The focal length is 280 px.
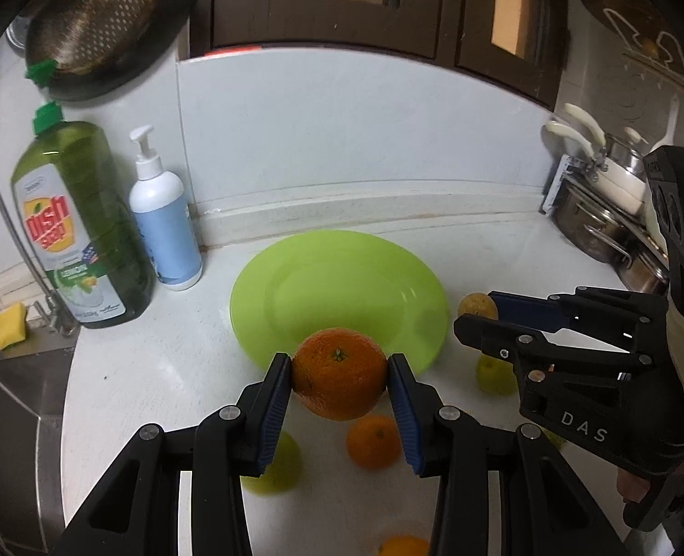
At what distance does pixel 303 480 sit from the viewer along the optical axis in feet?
0.531

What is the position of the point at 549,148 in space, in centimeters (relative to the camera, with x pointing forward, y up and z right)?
(45.1, 29.3, 46.1)

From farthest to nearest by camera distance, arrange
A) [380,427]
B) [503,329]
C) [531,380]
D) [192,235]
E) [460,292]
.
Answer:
[460,292] > [192,235] > [380,427] > [503,329] > [531,380]

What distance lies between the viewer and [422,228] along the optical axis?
0.422 meters

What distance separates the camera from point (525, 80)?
39.0cm

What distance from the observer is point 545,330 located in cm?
13.0

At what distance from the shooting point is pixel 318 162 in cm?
34.6

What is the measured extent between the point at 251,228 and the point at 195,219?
0.077 metres

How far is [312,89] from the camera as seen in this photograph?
27.6 cm

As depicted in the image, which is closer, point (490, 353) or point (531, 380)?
point (531, 380)

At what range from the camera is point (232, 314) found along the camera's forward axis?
0.246 meters

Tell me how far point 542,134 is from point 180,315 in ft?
2.295

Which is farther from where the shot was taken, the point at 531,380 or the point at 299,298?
the point at 299,298

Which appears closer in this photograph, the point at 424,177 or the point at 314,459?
the point at 314,459

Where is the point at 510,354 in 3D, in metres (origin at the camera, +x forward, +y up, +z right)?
(0.109, -0.034, 0.077)

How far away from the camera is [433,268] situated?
35.0 centimetres

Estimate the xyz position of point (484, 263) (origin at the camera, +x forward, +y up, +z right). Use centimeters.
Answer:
(37.1, 2.3, 20.6)

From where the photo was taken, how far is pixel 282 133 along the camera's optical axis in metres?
0.303

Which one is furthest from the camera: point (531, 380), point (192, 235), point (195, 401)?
point (192, 235)

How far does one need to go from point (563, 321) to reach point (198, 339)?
29.4cm

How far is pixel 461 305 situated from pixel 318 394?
10.4cm

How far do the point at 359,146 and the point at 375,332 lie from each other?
244 millimetres

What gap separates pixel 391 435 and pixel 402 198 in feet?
1.119
